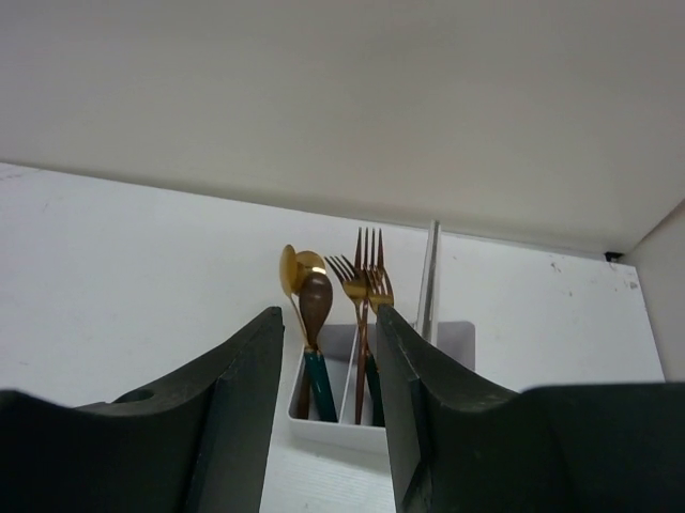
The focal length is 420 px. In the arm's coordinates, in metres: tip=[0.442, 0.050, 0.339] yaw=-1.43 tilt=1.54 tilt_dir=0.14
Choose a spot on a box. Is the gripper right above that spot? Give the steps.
Box: at (455, 332)
Where the gripper would land: (326, 484)
Offset right in the image ~ 0.110 m
Offset up in the image ~ 0.097 m
Image right, in the arm's axes = (cos(yaw), sin(yaw)) = (cos(-1.43), sin(-1.43)) = (0.140, -0.990)
Image up, in the arm's axes = (-sin(yaw), cos(yaw)) = (0.990, 0.140)
Move = offset right * image right + offset up * image up = 0.110 * (0.140, -0.990) + 0.097 * (0.990, 0.140) = (0.111, -0.095) m
Goal = tip + move = (0.442, 0.050) + (0.111, -0.095) = (0.553, -0.045) m
Length of the move = sqrt(0.111**2 + (-0.095)**2) = 0.146 m
Lined up (within 0.02 m)? 0.146 >= 0.02, so no
